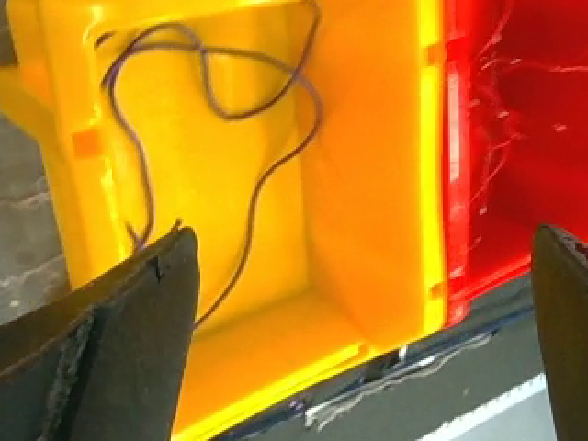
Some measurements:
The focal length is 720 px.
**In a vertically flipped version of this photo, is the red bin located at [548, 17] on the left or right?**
Right.

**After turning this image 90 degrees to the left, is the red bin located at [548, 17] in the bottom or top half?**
Top.

